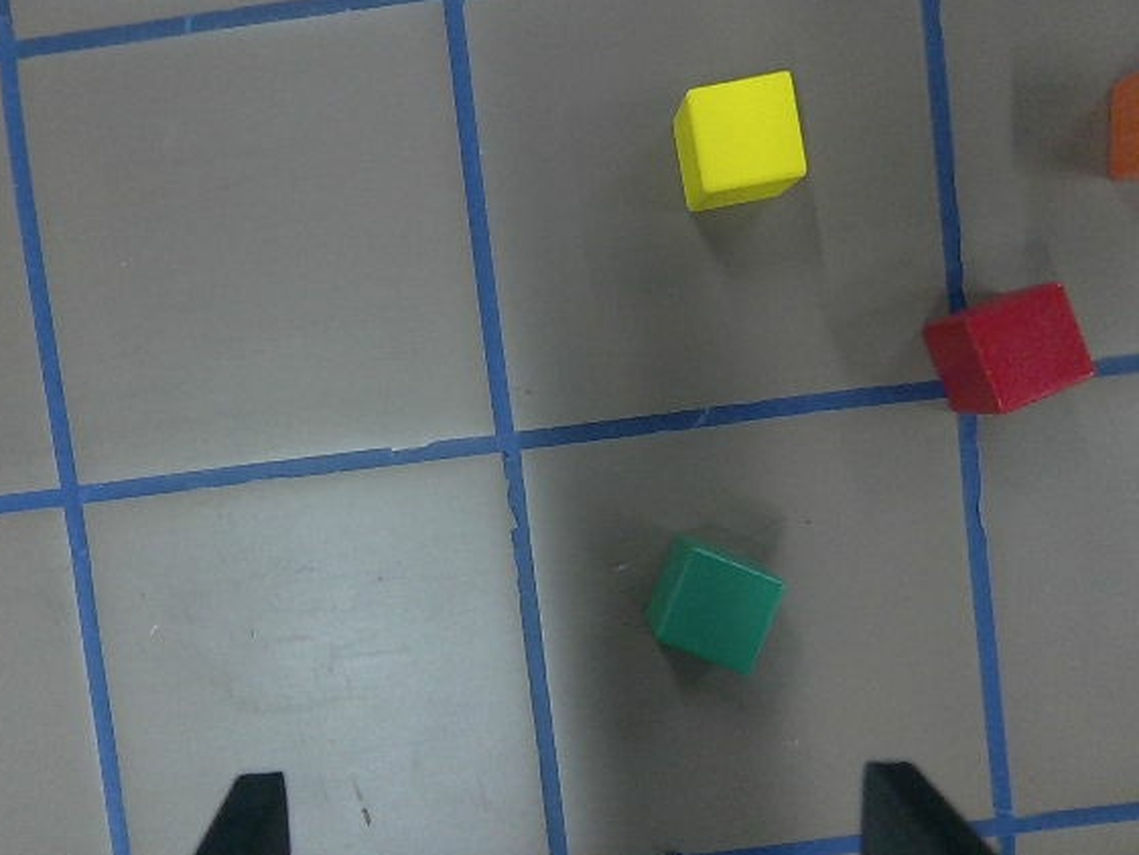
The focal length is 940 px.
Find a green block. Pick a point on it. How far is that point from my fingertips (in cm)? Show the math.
Where the fingertips would meet: pixel (567, 788), depth: about 16.0 cm
Green block: pixel (713, 610), depth: about 45.1 cm
Ahead = object depth - fingertip depth = 45.1 - 16.0 = 29.1 cm
Right of the fingertips: about 9.2 cm
Down from the fingertips: about 1.9 cm
Straight-line distance = sqrt(ahead^2 + right^2 + down^2) = sqrt(29.1^2 + 9.2^2 + 1.9^2) = 30.6 cm
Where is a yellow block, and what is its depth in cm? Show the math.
Location: (740, 141)
Edges: (679, 152), (801, 130)
Span in pixels = sqrt((801 - 679)^2 + (152 - 130)^2) = 124 px
True span: about 5.7 cm
Depth = focal length * true span / span in pixels = 940 * 5.7 / 124 = 43.2 cm
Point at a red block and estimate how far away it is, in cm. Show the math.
Location: (1006, 354)
Edges: (989, 302), (1028, 402)
Span in pixels = sqrt((1028 - 989)^2 + (402 - 302)^2) = 107 px
True span: about 5.1 cm
Depth = focal length * true span / span in pixels = 940 * 5.1 / 107 = 44.8 cm
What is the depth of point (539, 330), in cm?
49.8
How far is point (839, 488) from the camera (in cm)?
49.8
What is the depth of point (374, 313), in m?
0.500
